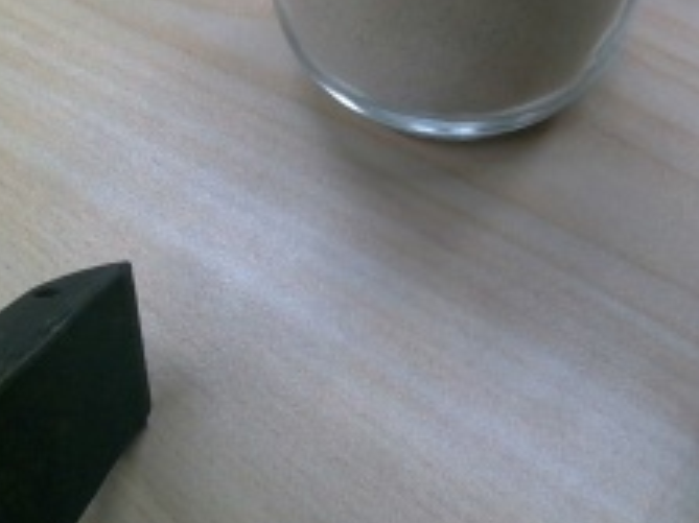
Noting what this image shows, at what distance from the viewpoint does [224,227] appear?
0.148 meters

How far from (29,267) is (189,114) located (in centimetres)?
4.8

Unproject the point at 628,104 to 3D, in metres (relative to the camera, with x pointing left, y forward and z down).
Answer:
(-0.065, 0.152, -0.036)

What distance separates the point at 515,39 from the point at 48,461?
9.6cm

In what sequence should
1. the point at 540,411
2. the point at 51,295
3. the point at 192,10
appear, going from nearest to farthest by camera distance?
the point at 51,295
the point at 540,411
the point at 192,10

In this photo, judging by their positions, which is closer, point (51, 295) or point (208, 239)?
point (51, 295)

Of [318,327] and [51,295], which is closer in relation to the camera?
[51,295]

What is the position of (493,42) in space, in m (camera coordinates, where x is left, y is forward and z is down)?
(-0.026, 0.118, -0.039)

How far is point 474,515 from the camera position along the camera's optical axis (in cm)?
11.8

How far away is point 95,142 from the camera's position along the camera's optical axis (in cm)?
16.1

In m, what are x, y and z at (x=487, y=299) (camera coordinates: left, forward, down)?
(-0.028, 0.135, 0.007)

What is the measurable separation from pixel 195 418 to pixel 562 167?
0.092m

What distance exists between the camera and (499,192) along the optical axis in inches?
5.72

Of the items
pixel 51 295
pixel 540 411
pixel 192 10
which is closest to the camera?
pixel 51 295

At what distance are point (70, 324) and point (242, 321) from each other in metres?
0.060

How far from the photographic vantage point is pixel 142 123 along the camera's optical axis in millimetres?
163

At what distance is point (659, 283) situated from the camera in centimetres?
13.3

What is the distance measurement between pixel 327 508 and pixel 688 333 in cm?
7.6

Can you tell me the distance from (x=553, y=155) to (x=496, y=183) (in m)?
0.015

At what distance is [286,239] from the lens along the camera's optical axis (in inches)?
5.73

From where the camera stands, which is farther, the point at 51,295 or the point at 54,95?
the point at 54,95

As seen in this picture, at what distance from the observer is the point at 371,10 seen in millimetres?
116

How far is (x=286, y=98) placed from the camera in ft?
0.531
